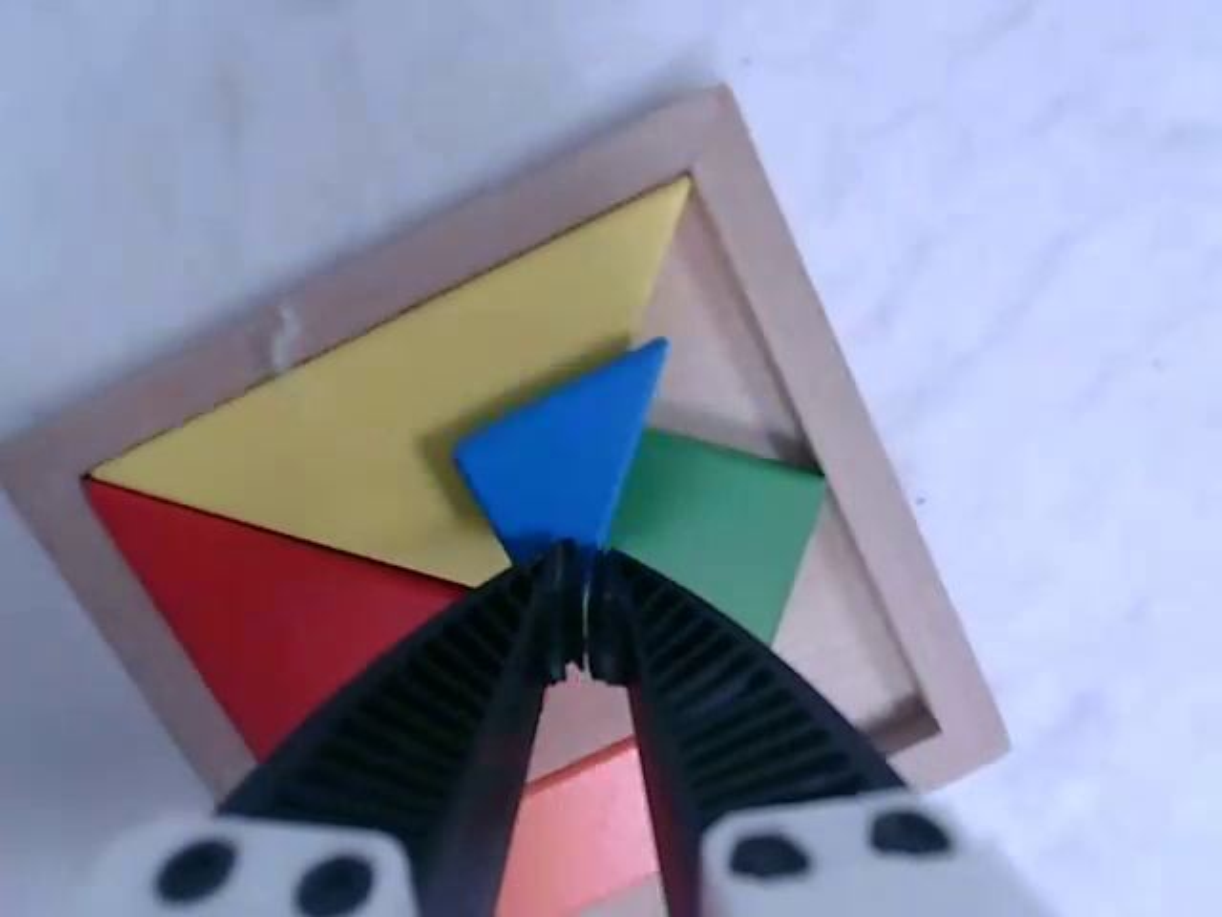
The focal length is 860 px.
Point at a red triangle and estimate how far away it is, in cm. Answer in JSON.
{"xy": [270, 612], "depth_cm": 13.1}
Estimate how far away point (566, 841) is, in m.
0.14
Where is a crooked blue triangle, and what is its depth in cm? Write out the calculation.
Pixel: (564, 449)
Opposite edges: (554, 389), (614, 513)
Size in pixels = √((614 − 554)² + (513 − 389)²) = 138 px
Physical size ≈ 2.0 cm
Distance = focal length × physical size / size in pixels = 860 × 2.0 / 138 = 12.5 cm
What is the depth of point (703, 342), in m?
0.14
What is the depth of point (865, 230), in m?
0.14
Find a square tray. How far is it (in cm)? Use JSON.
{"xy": [841, 409], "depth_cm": 13.4}
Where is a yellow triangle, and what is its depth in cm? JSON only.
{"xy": [403, 440], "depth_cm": 12.8}
